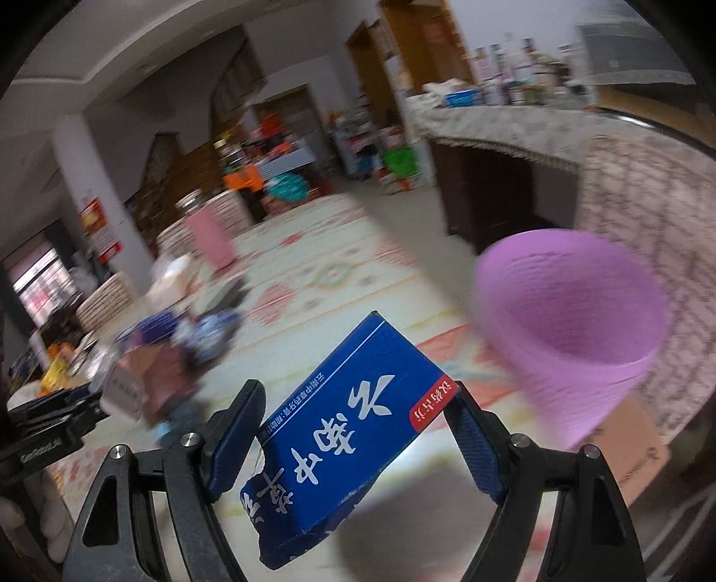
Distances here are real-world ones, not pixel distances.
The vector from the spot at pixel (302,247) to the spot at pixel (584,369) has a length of 45.5 centimetres.
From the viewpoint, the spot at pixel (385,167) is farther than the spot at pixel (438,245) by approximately 150.2 centimetres.
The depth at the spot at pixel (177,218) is 332.4 centimetres.
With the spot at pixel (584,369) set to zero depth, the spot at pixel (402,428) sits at -4.8 centimetres.
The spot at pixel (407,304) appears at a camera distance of 27.6 centimetres.
